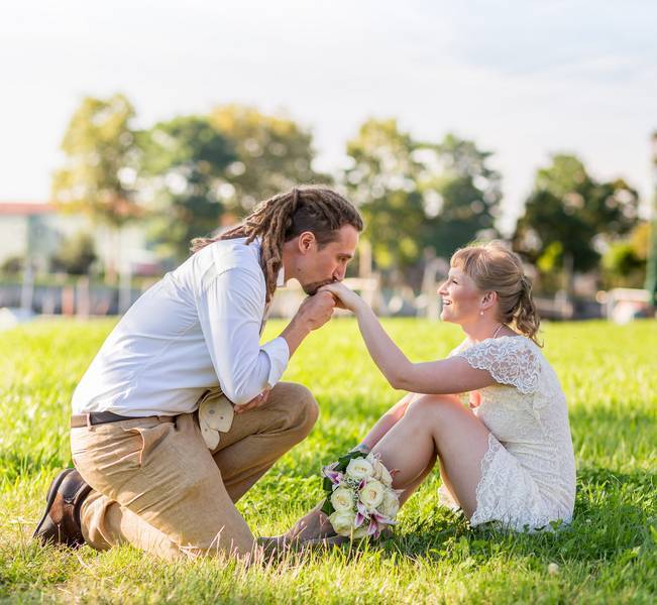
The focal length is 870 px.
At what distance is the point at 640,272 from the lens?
49.7 m

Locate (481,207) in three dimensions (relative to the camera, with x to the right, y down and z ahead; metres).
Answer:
(10.30, -6.40, 58.34)

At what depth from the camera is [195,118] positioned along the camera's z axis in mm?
49094

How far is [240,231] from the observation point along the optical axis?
3.62 meters

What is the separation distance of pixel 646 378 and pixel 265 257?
618 centimetres

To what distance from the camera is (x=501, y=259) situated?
147 inches

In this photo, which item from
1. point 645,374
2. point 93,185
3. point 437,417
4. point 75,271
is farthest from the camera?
point 75,271

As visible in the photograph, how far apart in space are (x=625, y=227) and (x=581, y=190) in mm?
3568

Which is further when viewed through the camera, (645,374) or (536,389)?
(645,374)

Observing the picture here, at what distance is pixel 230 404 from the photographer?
355 centimetres

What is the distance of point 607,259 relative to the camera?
2098 inches

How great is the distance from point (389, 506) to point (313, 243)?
109cm

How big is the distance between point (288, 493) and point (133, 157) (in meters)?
41.6

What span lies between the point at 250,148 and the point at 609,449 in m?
43.7

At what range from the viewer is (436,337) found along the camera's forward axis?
1333 centimetres

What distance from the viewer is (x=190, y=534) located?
3297mm

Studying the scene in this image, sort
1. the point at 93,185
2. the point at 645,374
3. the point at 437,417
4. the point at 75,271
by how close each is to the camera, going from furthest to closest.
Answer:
the point at 75,271, the point at 93,185, the point at 645,374, the point at 437,417

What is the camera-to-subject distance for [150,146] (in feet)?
160

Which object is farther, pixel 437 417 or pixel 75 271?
pixel 75 271

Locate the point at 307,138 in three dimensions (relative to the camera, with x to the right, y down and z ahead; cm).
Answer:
(-117, -902, 4778)

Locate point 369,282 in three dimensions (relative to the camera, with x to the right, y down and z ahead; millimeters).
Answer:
(1540, -733, 32344)

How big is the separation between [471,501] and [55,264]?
52117 mm

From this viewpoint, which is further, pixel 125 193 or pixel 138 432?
pixel 125 193
